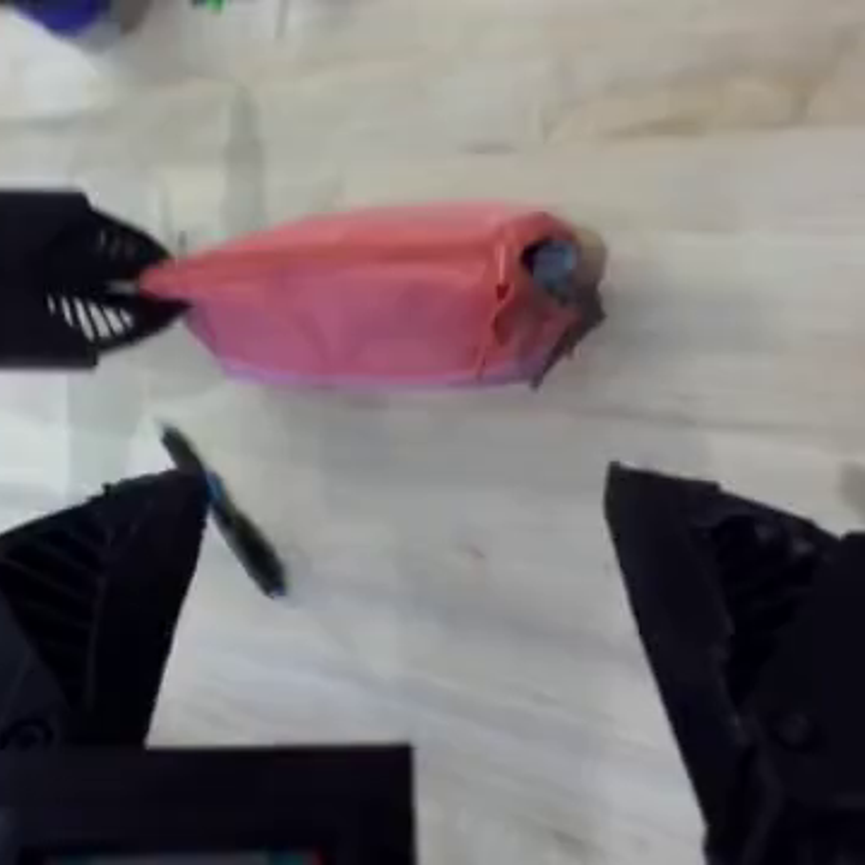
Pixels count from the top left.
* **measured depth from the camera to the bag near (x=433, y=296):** 15.3 inches
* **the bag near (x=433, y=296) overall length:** 8.9 inches
